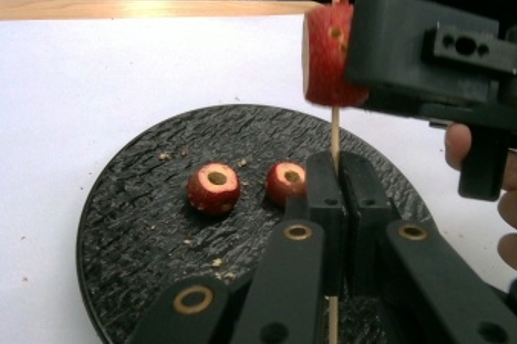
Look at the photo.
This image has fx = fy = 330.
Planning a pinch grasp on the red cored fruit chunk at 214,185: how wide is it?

About 1.1 in

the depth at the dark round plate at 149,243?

About 6.6 in

